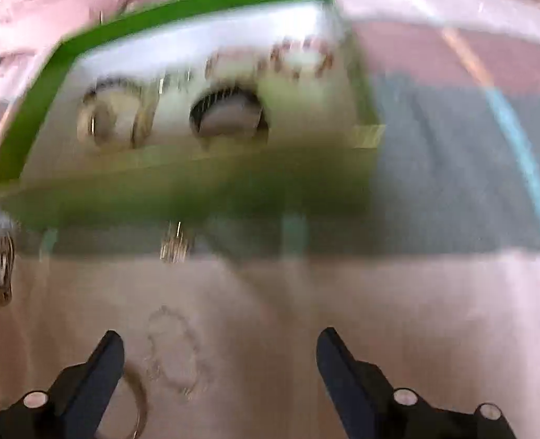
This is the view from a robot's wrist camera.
If I drew a straight line from point [234, 107] to point [153, 432], how long would it be, in cm?
Answer: 24.3
distance camera point [457, 58]
Answer in cm.
Answer: 25.4
Along the viewing direction, how far away is point [371, 292], in cm?
Answer: 17.5
What depth would a depth sensor at the camera report for point [153, 432], in cm?
Answer: 15.2
Compare point [410, 99] with point [216, 207]: which one is closer to the camera?
Answer: point [216, 207]
Point [234, 107] is how far from the camera, in cm?
Answer: 25.2
Checking: how far is point [81, 120] from my camera right now, in cm?
Answer: 22.6
